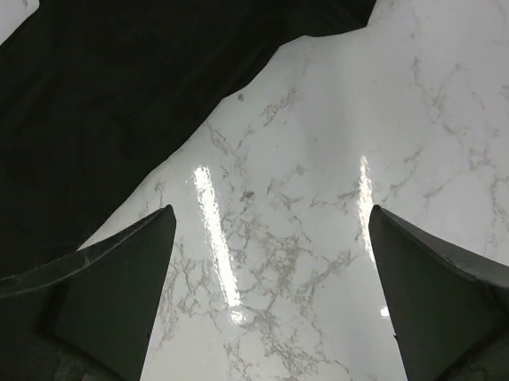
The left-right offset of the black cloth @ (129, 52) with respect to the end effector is 5 in to the left.
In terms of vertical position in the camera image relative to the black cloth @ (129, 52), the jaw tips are further down.
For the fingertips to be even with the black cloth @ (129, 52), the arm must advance 7 in.
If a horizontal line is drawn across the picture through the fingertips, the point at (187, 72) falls above it.
